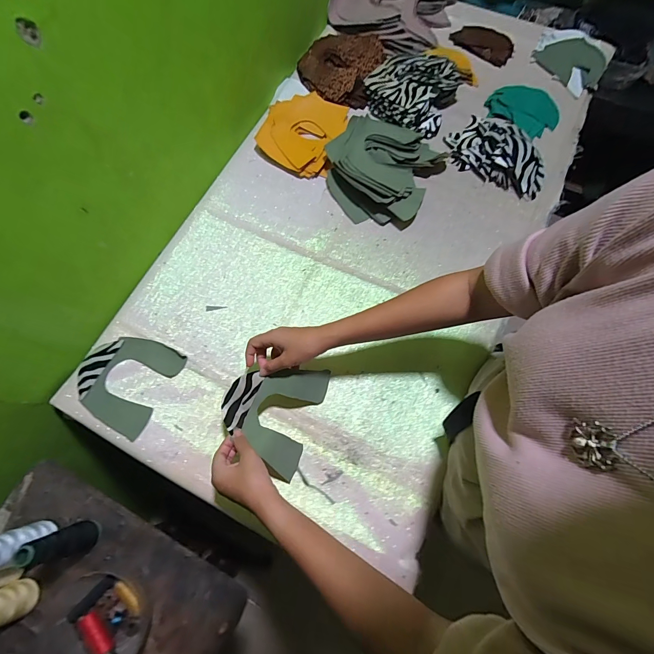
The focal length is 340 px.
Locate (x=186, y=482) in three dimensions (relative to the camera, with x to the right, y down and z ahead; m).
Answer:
(-0.207, 0.229, 0.500)

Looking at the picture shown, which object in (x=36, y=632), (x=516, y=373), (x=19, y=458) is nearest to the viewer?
(x=516, y=373)

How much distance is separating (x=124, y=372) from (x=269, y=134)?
1.703 ft

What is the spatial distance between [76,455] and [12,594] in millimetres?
275

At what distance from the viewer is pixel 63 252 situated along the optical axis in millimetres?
459

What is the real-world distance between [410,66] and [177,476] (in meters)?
0.860

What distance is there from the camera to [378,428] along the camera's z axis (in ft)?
1.753

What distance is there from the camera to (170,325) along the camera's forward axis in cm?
58.4

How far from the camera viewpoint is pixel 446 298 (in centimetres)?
40.5

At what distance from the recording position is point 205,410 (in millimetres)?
539

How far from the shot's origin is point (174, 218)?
2.077ft

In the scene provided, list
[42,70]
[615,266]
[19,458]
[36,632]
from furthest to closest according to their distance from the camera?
[19,458], [36,632], [42,70], [615,266]

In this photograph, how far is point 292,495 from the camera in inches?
19.72

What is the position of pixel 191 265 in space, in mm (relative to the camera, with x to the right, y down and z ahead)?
(-250, -113, 621)

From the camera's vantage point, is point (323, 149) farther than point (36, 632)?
Yes

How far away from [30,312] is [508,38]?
3.447 ft

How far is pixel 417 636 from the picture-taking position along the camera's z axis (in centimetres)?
30.3

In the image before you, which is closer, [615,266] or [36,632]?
[615,266]

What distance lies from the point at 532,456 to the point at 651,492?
0.238ft

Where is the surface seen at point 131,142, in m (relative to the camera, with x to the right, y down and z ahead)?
(-0.279, -0.262, 0.479)

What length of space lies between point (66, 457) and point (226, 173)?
645mm

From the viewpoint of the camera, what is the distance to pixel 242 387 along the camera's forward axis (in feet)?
1.607

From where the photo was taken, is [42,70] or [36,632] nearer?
[42,70]
